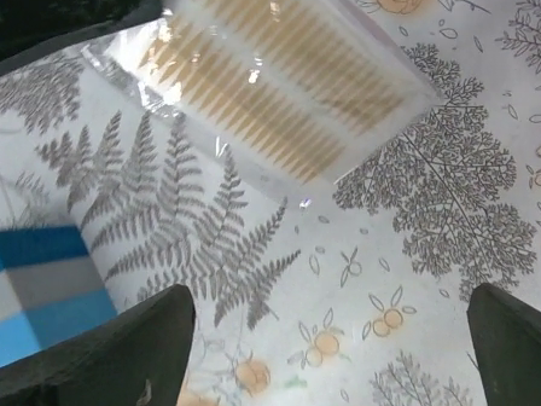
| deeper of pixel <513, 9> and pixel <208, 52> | pixel <513, 9> |
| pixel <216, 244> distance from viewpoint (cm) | 28.1 |
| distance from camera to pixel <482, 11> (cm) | 24.7 |
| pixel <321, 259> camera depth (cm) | 26.7 |
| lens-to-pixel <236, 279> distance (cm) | 27.8 |
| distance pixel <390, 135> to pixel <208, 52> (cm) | 6.7 |
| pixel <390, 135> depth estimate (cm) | 18.3 |
